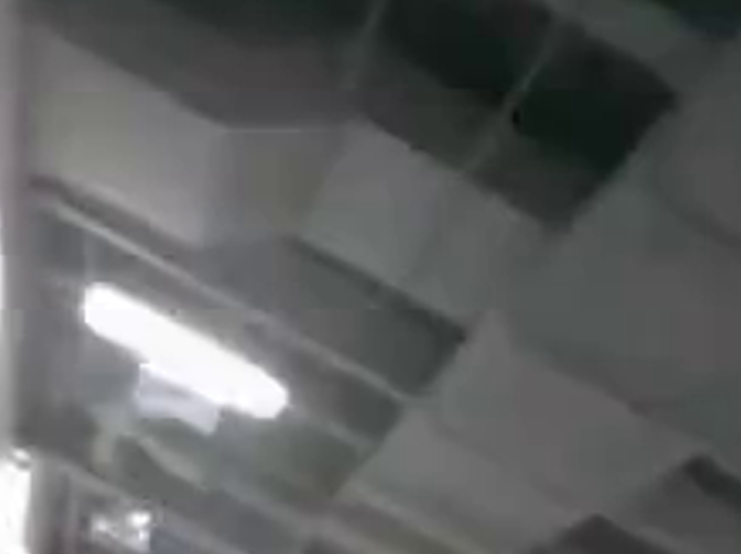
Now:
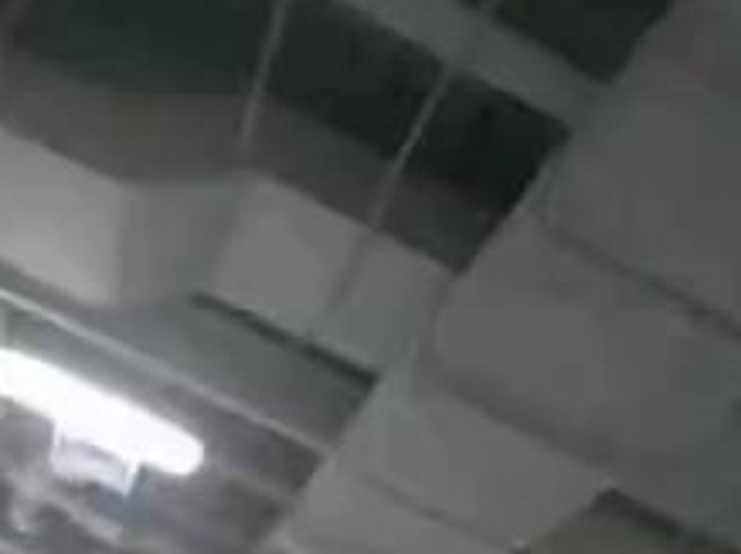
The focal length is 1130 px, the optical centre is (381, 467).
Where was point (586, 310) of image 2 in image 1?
[688, 277]
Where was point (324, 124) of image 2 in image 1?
[430, 74]
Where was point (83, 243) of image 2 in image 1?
[179, 182]
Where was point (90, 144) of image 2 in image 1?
[196, 87]
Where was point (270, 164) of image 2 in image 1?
[374, 114]
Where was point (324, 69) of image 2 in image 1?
[434, 19]
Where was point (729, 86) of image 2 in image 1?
out of view
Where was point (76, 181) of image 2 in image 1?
[181, 124]
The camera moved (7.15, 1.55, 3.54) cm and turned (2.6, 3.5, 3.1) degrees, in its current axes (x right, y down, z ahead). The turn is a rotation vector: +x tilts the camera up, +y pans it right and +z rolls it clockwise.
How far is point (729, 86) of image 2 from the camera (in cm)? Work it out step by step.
Same point in image 1: out of view, so can't triangulate
Depth by eye ≈ 301.2 cm
